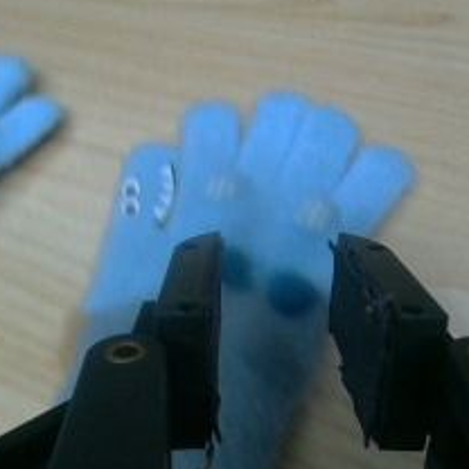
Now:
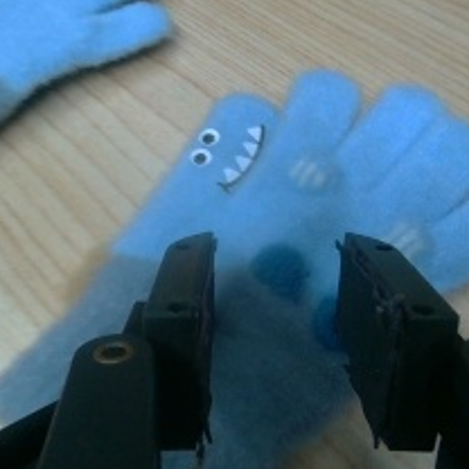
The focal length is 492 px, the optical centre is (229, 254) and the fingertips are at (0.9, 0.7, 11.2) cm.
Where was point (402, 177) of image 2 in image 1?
[295, 165]
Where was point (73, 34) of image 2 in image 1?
out of view
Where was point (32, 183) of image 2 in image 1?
out of view
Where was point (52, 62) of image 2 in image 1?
out of view
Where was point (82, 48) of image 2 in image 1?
out of view
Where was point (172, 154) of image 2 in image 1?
[104, 214]
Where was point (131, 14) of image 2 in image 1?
[24, 111]
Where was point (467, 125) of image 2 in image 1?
[329, 106]
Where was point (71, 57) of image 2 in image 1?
out of view
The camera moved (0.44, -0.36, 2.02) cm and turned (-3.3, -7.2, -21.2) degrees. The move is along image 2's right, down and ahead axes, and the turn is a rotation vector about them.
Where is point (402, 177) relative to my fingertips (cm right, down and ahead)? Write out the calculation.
Match in image 1: (295, 165)
Lens distortion: small
With the camera's turn undone = (295, 165) rotated by (3.3, 7.2, 21.2) degrees = (394, 176)
Shift in x = 394 - 402 = -8 px, too small to triangulate
Depth by eye ≈ 13.3 cm
Right of the camera = (x - centre x) * depth / focal length = (402 - 229) * 13.3 / 492 = 4.7 cm
Down from the camera = (y - centre y) * depth / focal length = (177 - 254) * 13.3 / 492 = -2.1 cm
From the fingertips = (right, down, depth) - fingertips = (4.7, -2.1, 13.3) - (0.9, 0.7, 11.2) = (3.8, -2.8, 2.1) cm
Between the fingers? no
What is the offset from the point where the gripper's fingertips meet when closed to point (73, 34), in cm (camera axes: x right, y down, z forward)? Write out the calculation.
Match in image 1: out of view, so can't triangulate
Depth by eye ≈ 14.4 cm
Right of the camera = (x - centre x) * depth / focal length = (73 - 229) * 14.4 / 492 = -4.6 cm
Down from the camera = (y - centre y) * depth / focal length = (34 - 254) * 14.4 / 492 = -6.4 cm
From the fingertips = (right, down, depth) - fingertips = (-4.6, -6.4, 14.4) - (0.9, 0.7, 11.2) = (-5.5, -7.1, 3.2) cm
Between the fingers? no
